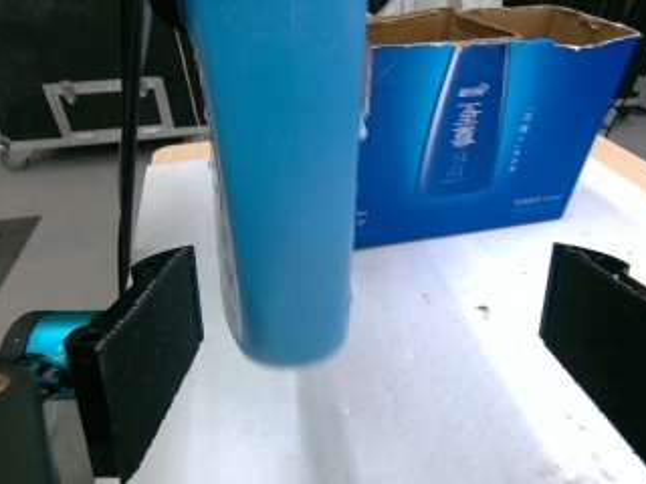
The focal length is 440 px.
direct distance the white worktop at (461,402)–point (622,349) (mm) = 206
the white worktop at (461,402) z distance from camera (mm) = 262
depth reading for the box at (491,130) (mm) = 329
